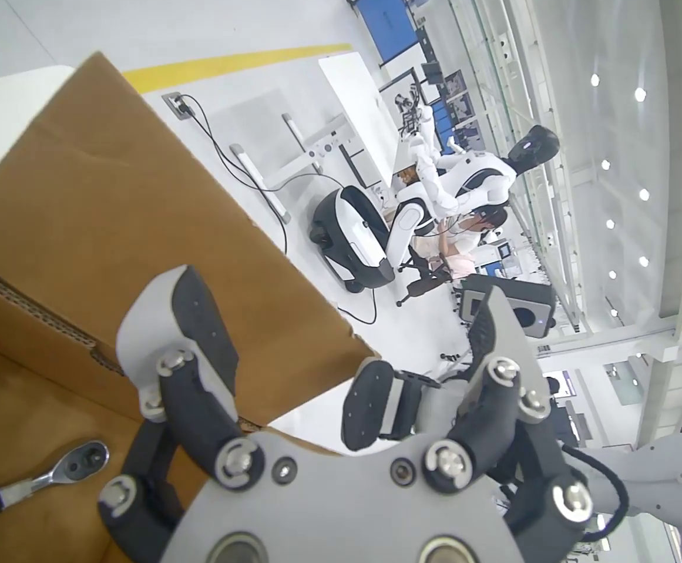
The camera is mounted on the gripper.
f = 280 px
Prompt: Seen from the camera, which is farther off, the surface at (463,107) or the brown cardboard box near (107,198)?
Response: The surface at (463,107)

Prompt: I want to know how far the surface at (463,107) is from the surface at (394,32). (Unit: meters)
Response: 1.93 m

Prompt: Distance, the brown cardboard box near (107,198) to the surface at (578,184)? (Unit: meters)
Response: 7.68 m

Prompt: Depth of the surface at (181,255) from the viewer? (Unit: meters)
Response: 0.13 m

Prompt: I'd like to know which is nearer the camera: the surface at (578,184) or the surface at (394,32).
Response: The surface at (394,32)

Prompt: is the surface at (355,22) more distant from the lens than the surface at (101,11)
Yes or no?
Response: Yes

